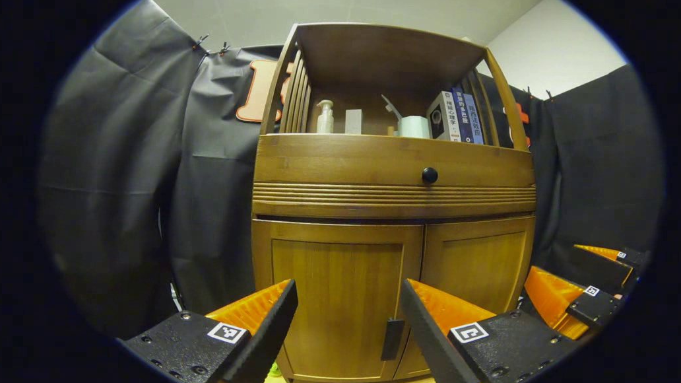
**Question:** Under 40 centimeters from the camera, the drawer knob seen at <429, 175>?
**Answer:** Yes

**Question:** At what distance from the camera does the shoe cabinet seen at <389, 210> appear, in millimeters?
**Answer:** It's roughly 302 millimeters from the lens.

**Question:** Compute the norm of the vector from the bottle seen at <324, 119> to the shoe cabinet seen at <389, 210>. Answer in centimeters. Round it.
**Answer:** It's about 40 centimeters.

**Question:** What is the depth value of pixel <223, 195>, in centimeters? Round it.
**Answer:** It's 59 centimeters away.

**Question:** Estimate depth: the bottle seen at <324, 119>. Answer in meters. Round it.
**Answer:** About 0.57 meters from the camera.

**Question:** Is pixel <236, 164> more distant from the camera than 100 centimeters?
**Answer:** No

